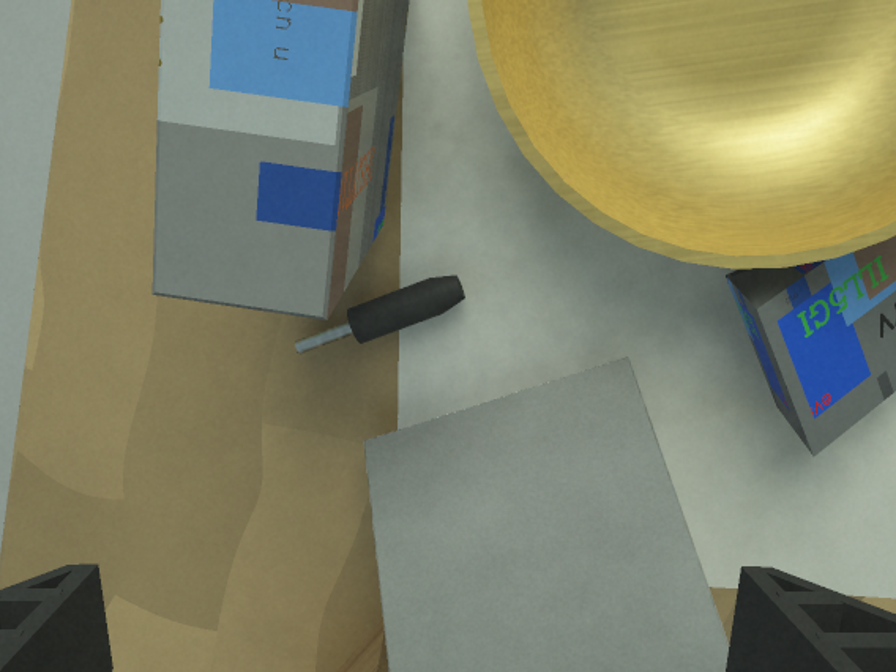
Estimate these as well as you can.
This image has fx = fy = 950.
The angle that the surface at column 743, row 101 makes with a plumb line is 90°.
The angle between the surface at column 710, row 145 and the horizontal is 31°.
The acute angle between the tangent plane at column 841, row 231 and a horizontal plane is 76°.
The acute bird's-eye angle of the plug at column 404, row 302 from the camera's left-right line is 22°.
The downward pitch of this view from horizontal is 72°.
